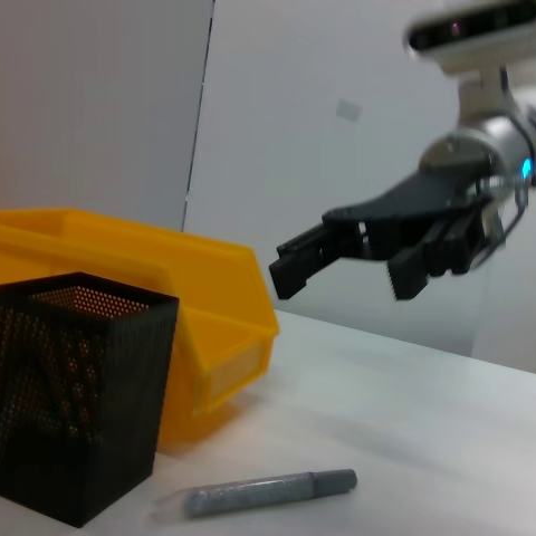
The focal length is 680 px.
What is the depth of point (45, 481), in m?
0.349
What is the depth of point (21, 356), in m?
0.343
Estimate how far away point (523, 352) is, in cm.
265.6
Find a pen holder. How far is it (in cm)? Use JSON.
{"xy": [75, 390], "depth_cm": 33.6}
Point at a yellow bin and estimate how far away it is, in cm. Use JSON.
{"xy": [131, 257], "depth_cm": 42.9}
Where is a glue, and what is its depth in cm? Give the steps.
Pixel: (258, 491)
Endpoints: (253, 480), (257, 508)
Apparent size = sqrt((257 - 253)^2 + (508 - 480)^2) = 28 px
Actual size ≈ 1.6 cm
Distance = focal length * actual size / apparent size = 680 * 1.6 / 28 = 38.9 cm
